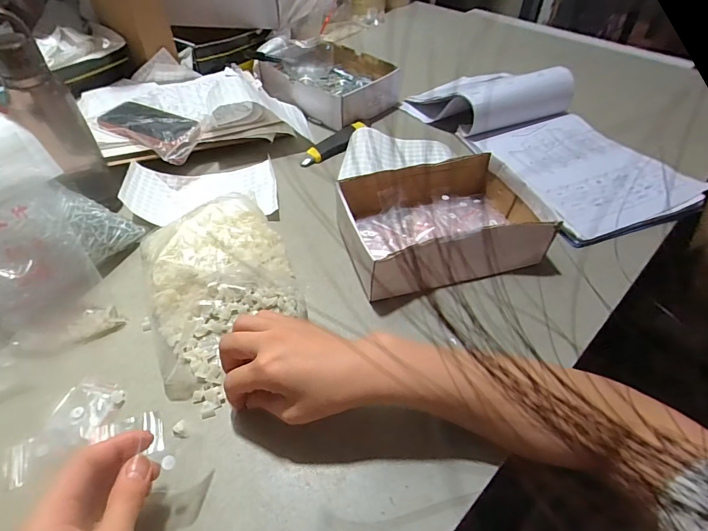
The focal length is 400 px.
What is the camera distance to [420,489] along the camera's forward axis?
1.096 feet

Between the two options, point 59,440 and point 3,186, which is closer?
point 59,440

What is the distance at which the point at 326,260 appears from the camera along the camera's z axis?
50.8 cm

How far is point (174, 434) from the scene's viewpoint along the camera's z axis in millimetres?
354

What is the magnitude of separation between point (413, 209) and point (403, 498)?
34.9cm

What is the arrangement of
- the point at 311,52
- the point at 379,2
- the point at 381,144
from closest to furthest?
the point at 381,144 → the point at 311,52 → the point at 379,2

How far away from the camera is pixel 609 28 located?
2.291 metres

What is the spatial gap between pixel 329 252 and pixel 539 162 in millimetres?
371

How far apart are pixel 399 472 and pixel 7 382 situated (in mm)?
392

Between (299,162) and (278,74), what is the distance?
0.241m

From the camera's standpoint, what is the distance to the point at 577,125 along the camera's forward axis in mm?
708

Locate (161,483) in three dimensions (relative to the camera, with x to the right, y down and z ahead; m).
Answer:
(-0.160, 0.181, 0.324)

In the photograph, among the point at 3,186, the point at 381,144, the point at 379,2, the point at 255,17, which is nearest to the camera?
the point at 3,186

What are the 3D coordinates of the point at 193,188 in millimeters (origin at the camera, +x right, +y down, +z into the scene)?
(-249, -118, 607)

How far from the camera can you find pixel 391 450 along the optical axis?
346mm

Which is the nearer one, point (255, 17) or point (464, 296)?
point (464, 296)

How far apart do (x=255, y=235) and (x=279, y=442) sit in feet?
0.785

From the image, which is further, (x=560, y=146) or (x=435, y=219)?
(x=560, y=146)

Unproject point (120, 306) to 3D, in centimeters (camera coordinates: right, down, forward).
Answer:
(-26.2, 4.7, 43.4)

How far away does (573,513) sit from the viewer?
454 mm

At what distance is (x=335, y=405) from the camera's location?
1.044 feet

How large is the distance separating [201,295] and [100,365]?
0.401 ft

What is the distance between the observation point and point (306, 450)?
13.72 inches
